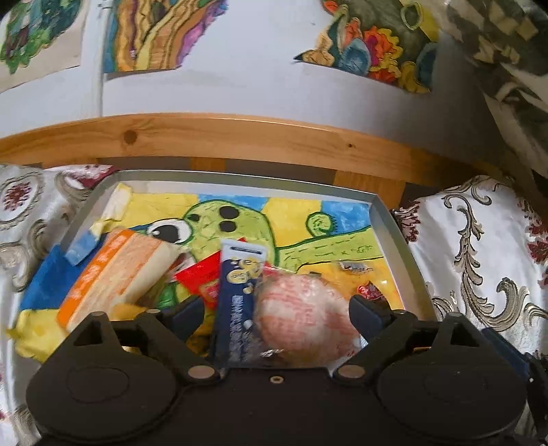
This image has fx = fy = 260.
What's the spatial distance between the spot at pixel (249,295) and the spot at pixel (291,115) (inches)? Return JSON.
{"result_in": 10.7}
What's the depth of the spot at pixel (82,225) in this frame (inches)? Return JSON.
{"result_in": 8.6}
4 inches — is the spot at pixel (224,362) closer than that to the camera? Return JSON.
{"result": false}
I want to know how far the spot at pixel (291,115) is from the camera. (in inches) Return JSON.
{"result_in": 13.4}
what depth is the spot at pixel (383,268) at
(in inches) Return JSON.
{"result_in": 10.3}
